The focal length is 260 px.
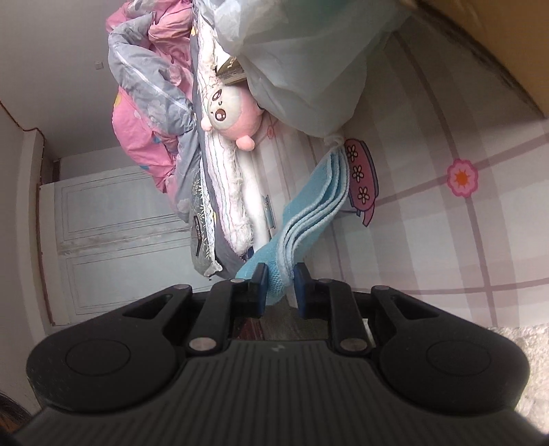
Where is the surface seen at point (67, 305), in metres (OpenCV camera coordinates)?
(-2.435, 1.089, 2.055)

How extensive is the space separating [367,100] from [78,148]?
4.19 metres

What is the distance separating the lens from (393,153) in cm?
16.3

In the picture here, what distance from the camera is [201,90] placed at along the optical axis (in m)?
0.46

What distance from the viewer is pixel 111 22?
2.960ft

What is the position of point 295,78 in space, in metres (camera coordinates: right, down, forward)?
(0.011, -0.084, 0.146)

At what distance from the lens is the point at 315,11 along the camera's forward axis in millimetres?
108

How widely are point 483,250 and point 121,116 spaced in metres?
1.42

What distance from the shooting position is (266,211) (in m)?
0.41

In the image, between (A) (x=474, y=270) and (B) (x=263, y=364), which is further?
(A) (x=474, y=270)

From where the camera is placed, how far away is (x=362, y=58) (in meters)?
0.13

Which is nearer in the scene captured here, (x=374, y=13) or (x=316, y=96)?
(x=374, y=13)

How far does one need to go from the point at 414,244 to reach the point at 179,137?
1097 millimetres

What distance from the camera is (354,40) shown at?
0.384 ft

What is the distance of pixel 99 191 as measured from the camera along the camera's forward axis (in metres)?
2.47

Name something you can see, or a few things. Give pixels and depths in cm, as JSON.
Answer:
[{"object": "plush toy", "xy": [228, 115], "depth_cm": 34.2}]

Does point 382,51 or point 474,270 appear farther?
point 382,51

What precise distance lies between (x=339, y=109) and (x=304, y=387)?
0.17 meters
